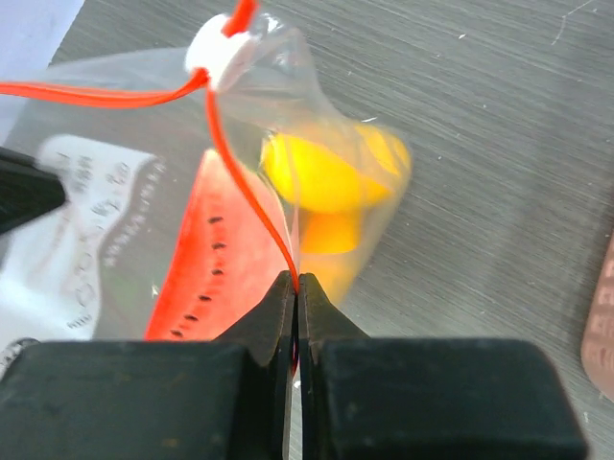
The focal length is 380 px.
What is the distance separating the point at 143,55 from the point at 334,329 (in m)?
0.495

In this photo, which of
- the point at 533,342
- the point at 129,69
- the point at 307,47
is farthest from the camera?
the point at 129,69

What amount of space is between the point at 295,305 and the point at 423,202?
0.278 m

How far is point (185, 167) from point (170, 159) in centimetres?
2.2

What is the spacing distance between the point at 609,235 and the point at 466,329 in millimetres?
141

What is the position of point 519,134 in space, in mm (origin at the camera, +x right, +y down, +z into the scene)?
(199, -91, 341)

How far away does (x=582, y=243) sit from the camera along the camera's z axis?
318mm

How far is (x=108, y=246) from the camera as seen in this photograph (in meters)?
0.417

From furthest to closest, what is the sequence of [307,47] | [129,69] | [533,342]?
[129,69]
[307,47]
[533,342]

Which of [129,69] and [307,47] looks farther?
[129,69]

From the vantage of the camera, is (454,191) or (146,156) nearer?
(454,191)

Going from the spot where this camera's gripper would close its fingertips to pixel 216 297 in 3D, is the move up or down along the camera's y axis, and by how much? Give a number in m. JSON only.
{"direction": "down", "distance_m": 0.025}

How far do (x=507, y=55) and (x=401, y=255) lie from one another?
8.44 inches

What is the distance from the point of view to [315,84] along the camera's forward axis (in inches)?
15.70

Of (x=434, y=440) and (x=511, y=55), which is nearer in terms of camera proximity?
(x=434, y=440)

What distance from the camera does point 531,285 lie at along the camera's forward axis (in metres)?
0.324

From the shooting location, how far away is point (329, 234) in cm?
34.3

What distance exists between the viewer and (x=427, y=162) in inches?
14.19

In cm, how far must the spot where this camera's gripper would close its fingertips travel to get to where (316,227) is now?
18.9

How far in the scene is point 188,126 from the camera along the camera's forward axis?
42.3 cm

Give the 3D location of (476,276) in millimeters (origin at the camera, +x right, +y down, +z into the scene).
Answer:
(157, 38, 337)

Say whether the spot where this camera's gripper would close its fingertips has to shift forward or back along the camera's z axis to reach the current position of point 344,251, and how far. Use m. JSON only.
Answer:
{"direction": "forward", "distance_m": 0.203}

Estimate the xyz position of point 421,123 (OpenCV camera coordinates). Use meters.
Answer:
(0.117, -0.109, 0.366)

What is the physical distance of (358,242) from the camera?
356 mm

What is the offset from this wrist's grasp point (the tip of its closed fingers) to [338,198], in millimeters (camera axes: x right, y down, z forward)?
(34, -49, 184)

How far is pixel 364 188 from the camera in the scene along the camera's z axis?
347 mm

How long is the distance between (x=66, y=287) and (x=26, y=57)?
0.354 metres
